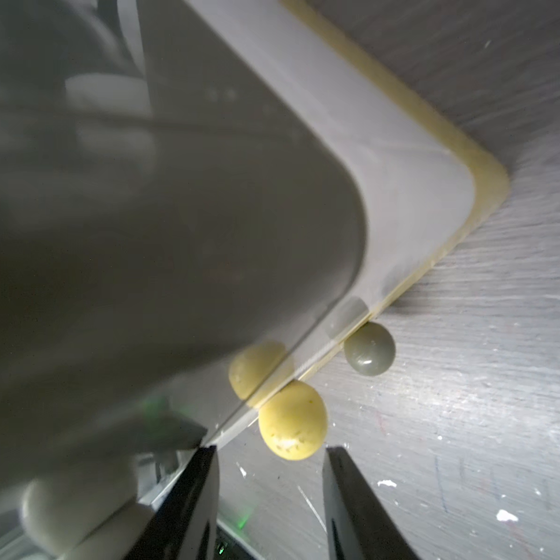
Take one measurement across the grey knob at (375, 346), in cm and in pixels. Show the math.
True span ≈ 2.7 cm
Edges: (352, 366), (390, 334)
Span in the image = √((390 - 352)² + (366 - 334)²) = 50 px
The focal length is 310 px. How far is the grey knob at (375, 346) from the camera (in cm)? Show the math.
Distance = focal length · true span / span in the image = 310 · 2.7 / 50 = 16.7 cm
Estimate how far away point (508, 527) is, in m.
0.186
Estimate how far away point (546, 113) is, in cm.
13.4
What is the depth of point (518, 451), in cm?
17.3
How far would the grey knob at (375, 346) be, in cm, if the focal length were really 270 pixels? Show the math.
Distance = focal length · true span / span in the image = 270 · 2.7 / 50 = 14.6 cm
